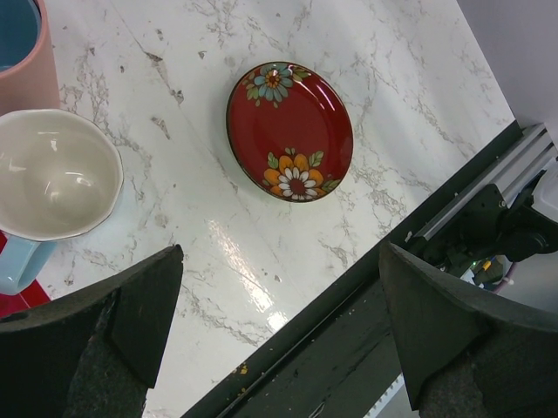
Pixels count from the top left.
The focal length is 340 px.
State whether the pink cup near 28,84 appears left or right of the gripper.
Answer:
I'd say left.
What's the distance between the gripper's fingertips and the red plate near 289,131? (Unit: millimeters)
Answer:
I'd put it at 263 mm.
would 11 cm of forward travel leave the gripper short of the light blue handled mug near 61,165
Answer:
Yes.
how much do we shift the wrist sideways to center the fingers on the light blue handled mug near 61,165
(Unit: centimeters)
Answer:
Something like 19.4 cm to the left.
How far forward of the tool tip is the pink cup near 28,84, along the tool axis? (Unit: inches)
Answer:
About 4.7 in.
